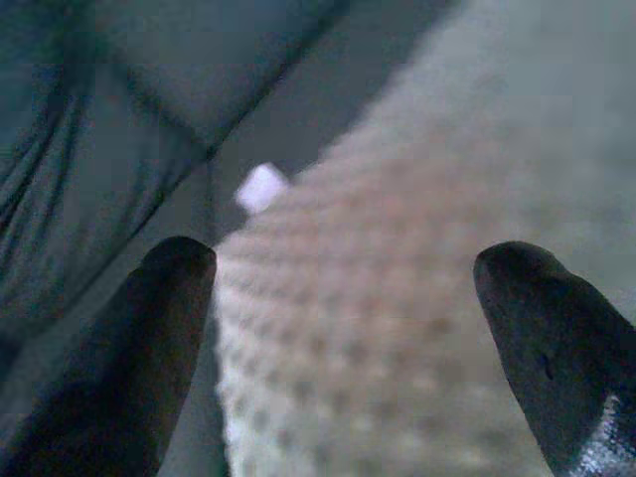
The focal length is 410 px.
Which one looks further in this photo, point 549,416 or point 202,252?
point 202,252

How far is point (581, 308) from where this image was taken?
0.07 meters

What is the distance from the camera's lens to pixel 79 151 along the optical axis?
566mm

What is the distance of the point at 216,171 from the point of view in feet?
1.80

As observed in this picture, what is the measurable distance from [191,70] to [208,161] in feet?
0.40

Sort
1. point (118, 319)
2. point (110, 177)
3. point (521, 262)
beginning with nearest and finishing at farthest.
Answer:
point (118, 319), point (521, 262), point (110, 177)

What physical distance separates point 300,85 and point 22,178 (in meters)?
0.41

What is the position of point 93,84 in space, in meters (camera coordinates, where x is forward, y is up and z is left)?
(0.555, 0.211, 0.314)

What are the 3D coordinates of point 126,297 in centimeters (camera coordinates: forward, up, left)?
(7.1, -1.0, 3.5)

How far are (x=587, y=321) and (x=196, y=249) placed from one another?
78 millimetres

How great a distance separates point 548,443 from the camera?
0.245 ft

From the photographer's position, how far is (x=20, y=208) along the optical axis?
0.57 meters

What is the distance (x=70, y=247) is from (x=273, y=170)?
1.244ft

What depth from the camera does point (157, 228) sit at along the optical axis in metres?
0.59

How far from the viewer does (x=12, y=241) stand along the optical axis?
58.9 cm

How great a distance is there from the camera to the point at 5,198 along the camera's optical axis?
1.838 ft

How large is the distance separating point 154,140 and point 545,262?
1.916ft

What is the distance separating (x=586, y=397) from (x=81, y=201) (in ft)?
2.14

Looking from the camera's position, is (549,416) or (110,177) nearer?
(549,416)

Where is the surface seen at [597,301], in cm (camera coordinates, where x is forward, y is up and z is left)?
(7.1, -1.1, -4.8)

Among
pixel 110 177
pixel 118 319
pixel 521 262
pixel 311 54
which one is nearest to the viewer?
pixel 118 319

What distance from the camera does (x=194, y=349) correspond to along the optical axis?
8.8 cm

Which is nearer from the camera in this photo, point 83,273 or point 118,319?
point 118,319
